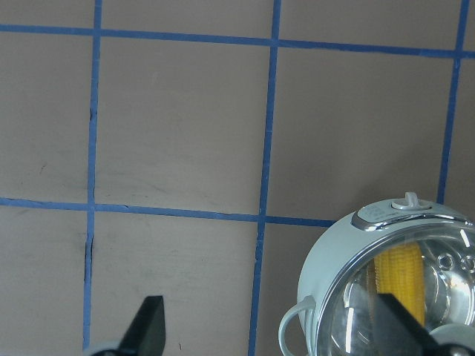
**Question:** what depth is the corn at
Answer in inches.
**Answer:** 15.1

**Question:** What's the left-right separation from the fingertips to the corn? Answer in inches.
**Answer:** 6.5 to the right

